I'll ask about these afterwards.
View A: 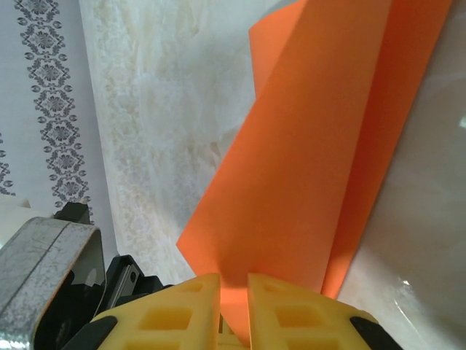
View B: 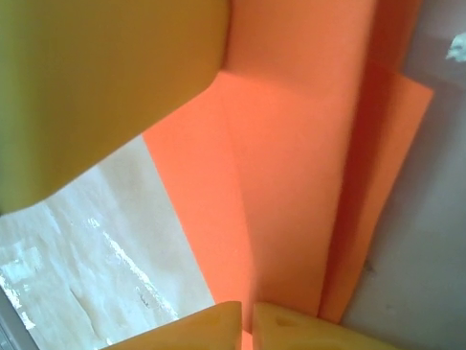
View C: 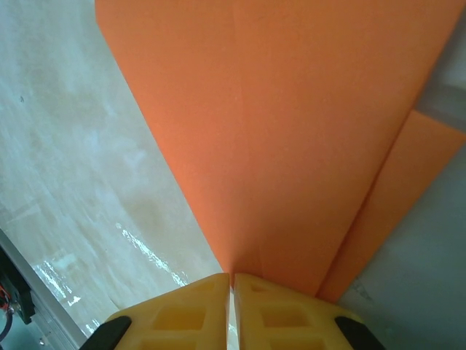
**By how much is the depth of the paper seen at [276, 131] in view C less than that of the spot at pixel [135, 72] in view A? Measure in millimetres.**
219 mm.

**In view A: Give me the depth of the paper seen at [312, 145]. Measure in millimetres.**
79 mm.

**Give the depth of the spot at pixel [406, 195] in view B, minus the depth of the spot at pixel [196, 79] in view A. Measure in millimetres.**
-115 mm.

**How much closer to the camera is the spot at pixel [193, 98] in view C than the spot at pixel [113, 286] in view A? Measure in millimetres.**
68 mm.

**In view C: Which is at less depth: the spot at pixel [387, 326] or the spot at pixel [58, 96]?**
The spot at pixel [387, 326].

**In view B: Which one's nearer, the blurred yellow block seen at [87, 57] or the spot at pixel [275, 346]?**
The blurred yellow block seen at [87, 57].

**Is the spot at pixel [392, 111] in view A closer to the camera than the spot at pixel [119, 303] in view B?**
Yes.

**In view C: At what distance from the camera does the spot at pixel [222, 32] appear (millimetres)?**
65 mm.

